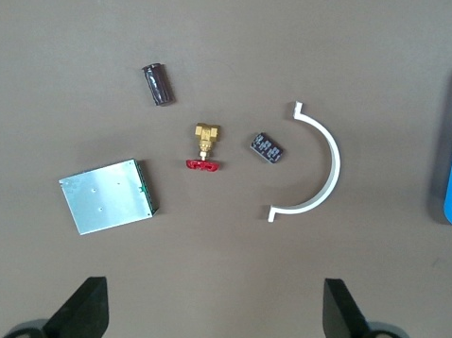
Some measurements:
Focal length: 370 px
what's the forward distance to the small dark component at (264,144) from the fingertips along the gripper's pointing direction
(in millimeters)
416 millimeters forward.

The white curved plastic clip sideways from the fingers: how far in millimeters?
For the white curved plastic clip: 162 millimeters right.

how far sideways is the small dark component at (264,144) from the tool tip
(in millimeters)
Roughly 50 millimeters right for the small dark component at (264,144).

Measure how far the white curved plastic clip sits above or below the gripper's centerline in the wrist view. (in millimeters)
11 millimeters up in the wrist view.

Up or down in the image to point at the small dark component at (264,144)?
Up, in the camera frame.

